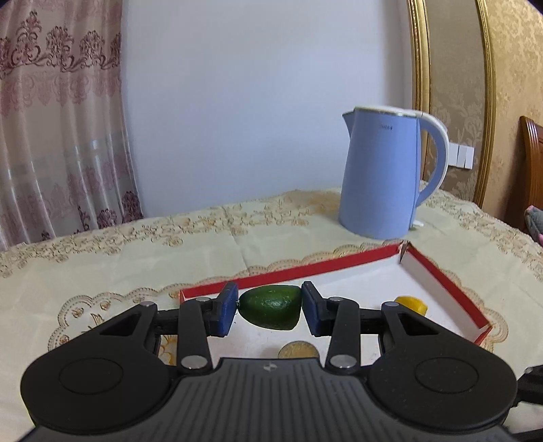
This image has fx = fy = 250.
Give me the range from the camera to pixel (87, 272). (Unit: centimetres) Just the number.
34.1
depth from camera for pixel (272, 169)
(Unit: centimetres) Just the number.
106.3
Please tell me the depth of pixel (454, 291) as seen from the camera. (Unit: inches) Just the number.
9.9
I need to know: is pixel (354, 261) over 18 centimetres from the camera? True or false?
True.
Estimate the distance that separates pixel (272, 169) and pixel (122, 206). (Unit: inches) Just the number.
30.4
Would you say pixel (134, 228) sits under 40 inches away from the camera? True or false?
True.
